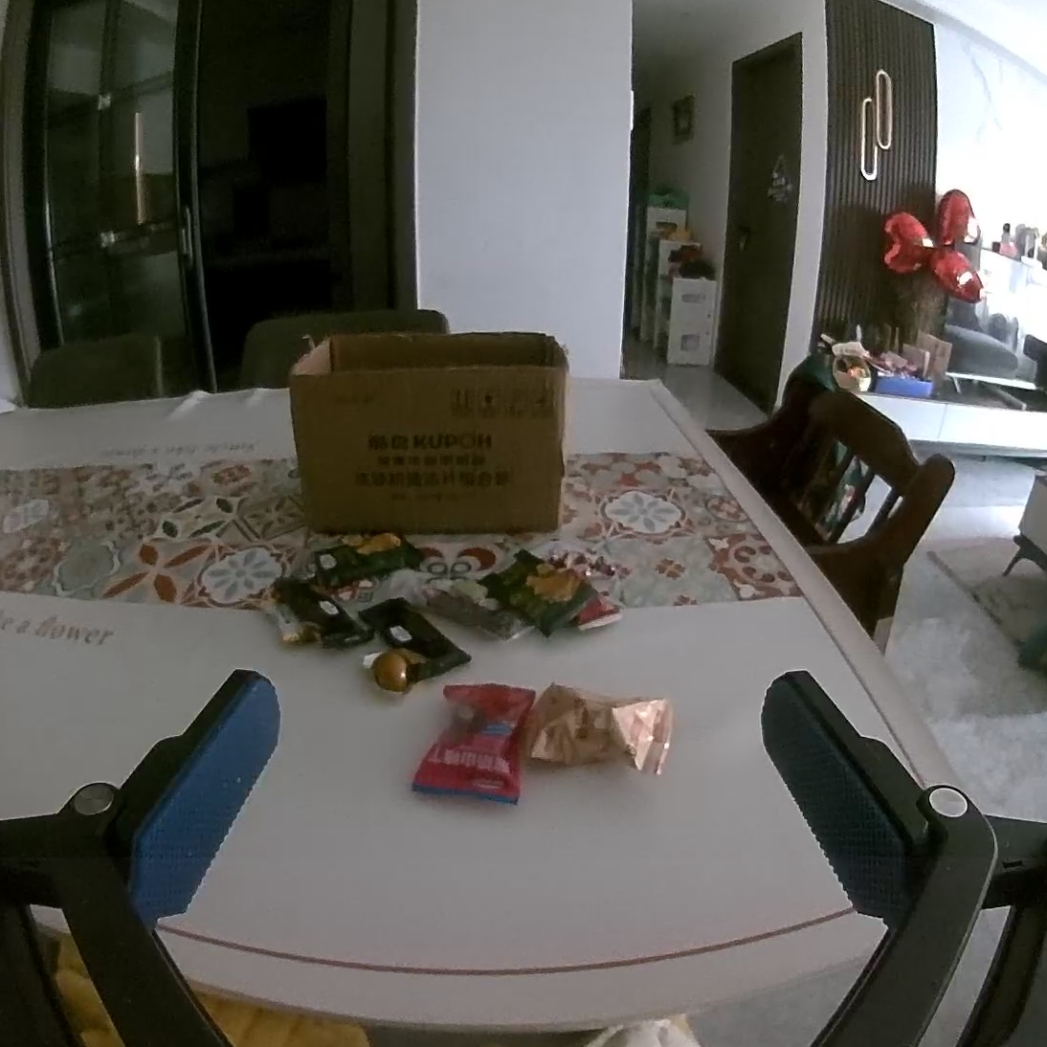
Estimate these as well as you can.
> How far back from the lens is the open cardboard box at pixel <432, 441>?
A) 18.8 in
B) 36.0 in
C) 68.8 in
A
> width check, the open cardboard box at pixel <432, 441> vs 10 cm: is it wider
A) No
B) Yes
B
